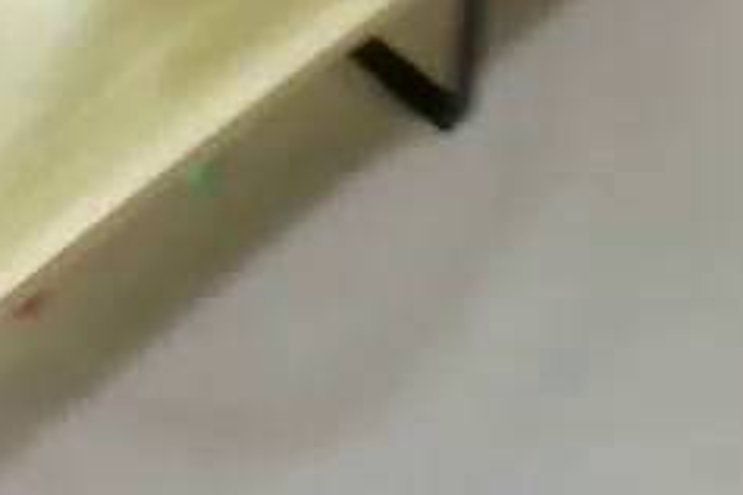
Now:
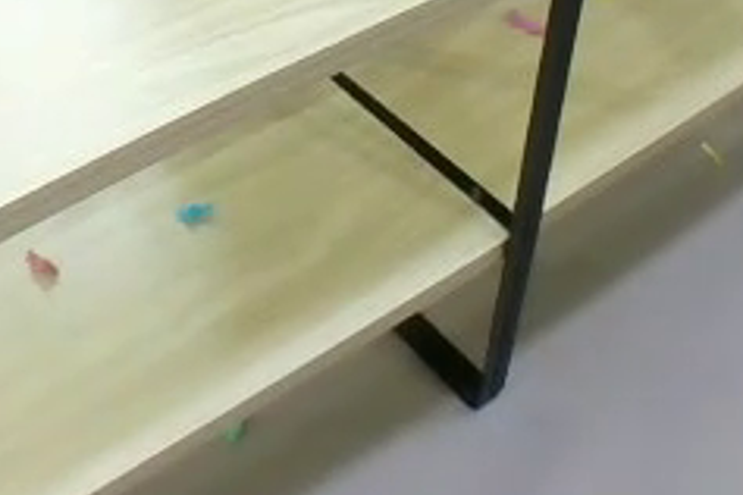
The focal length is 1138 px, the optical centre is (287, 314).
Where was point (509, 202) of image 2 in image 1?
out of view
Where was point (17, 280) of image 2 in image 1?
out of view
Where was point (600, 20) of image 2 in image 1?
out of view
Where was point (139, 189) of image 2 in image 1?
out of view
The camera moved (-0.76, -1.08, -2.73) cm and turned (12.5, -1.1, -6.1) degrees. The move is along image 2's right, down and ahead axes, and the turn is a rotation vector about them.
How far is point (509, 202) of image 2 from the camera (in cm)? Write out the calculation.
In image 1: out of view, so can't triangulate
Depth ≈ 58.6 cm
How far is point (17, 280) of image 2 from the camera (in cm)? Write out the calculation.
In image 1: out of view, so can't triangulate
Depth ≈ 56.5 cm
